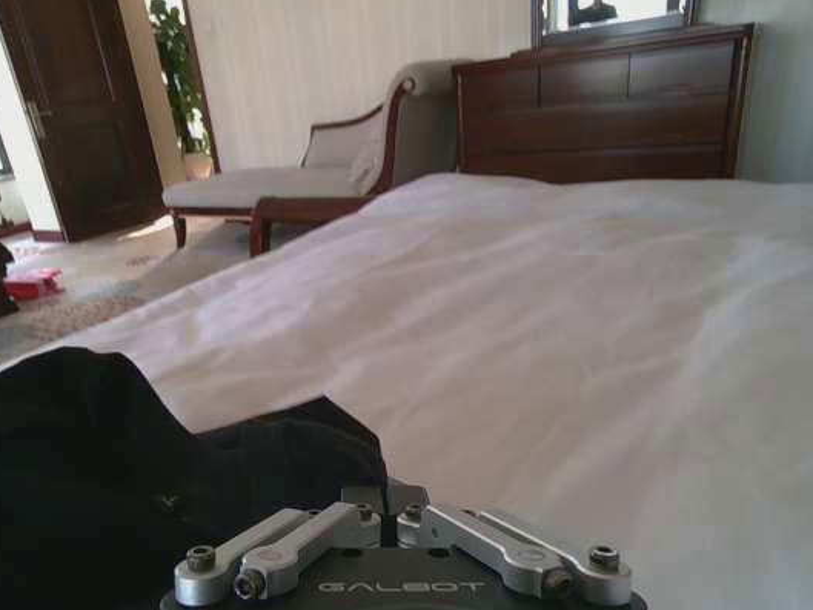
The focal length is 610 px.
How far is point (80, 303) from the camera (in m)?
3.000
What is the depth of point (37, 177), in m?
4.237
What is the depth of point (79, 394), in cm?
31.3
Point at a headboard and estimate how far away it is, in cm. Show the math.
Pixel: (646, 106)
Opposite edges: (458, 110), (742, 101)
Span in pixels = sqrt((742 - 458)^2 + (110 - 101)^2) = 284 px
Real span: about 109.1 cm
Distance = focal length * real span / span in pixels = 610 * 109.1 / 284 = 234.3 cm
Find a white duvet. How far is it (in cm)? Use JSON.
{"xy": [609, 361], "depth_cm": 48.8}
